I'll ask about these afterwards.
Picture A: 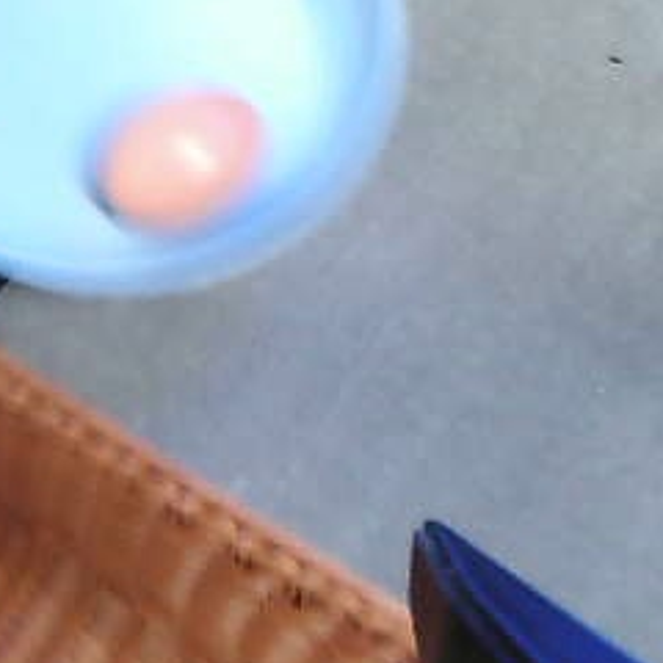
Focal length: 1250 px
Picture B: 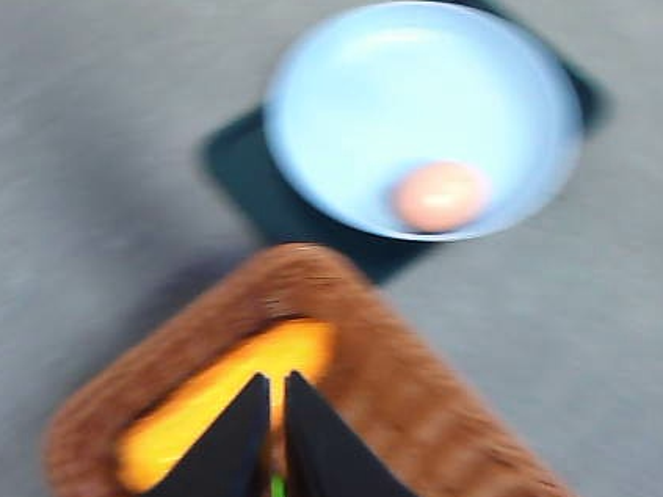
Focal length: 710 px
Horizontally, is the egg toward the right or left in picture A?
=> left
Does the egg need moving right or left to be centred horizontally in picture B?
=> left
